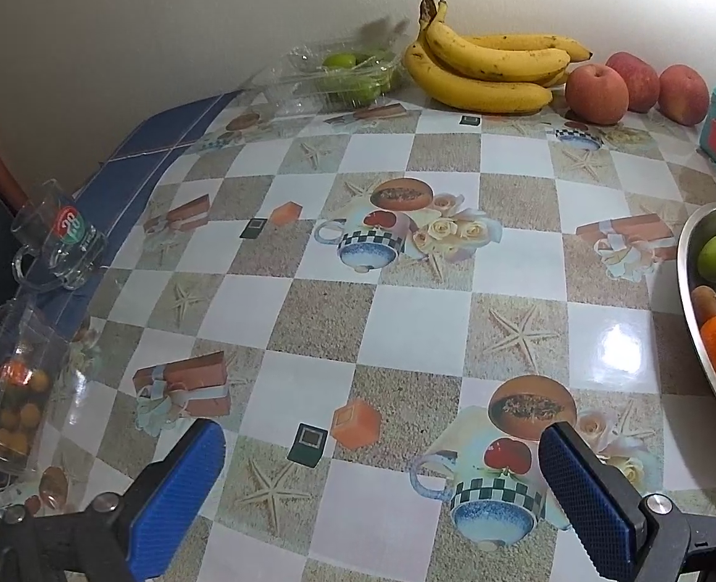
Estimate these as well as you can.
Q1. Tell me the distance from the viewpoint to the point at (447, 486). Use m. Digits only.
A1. 0.179

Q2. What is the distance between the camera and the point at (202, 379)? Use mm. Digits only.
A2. 253

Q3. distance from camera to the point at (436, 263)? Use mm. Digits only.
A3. 266

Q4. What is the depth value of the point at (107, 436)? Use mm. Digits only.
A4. 243

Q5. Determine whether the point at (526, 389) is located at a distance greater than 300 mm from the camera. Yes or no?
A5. no

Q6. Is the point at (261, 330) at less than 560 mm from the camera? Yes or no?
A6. yes

